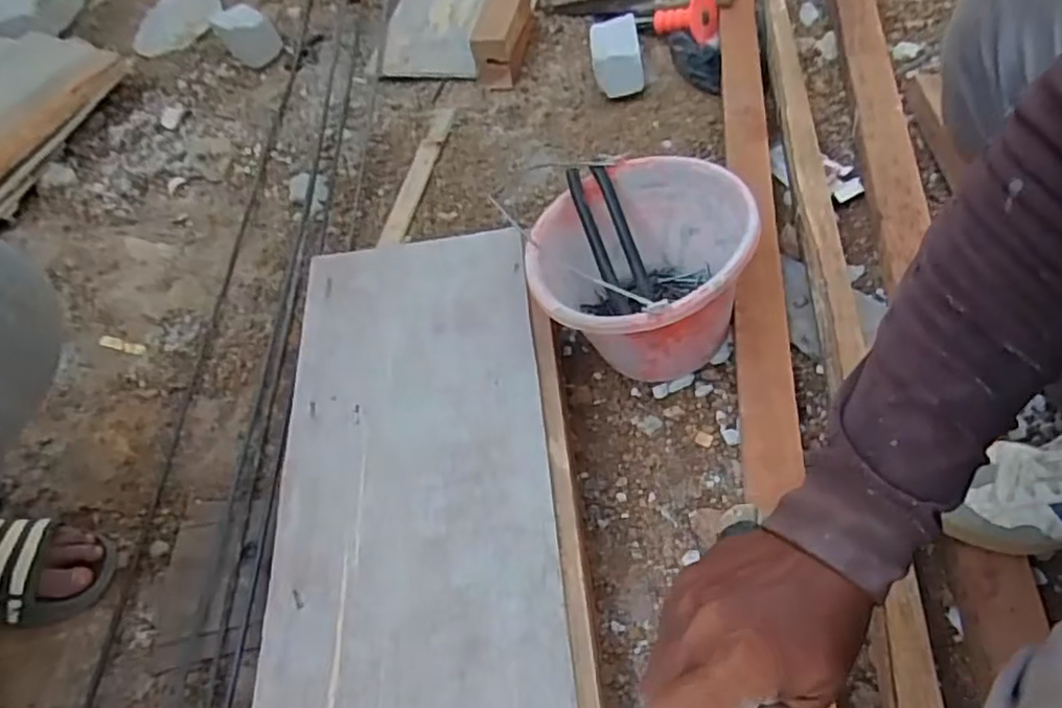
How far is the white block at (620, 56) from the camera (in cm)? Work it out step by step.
Edges: (611, 17), (623, 99)
Real span ~ 13.0 cm
Apparent span = sqrt((623 - 611)**2 + (99 - 17)**2) = 83 px
Focal length ~ 680 px
Depth = focal length * real span / apparent span = 680 * 13.0 / 83 = 106.5 cm
